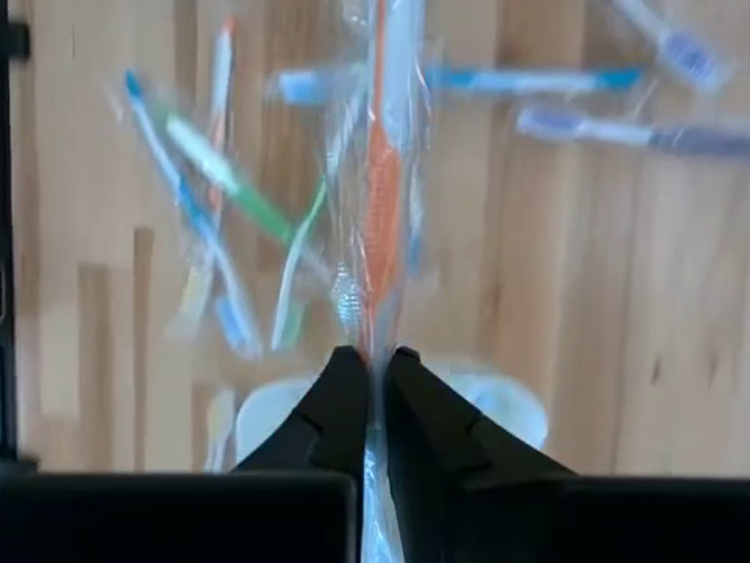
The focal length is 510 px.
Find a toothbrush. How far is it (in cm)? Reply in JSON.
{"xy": [250, 351], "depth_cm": 31.2}
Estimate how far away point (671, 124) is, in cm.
25.6
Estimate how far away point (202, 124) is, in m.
0.312
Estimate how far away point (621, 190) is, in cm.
26.4
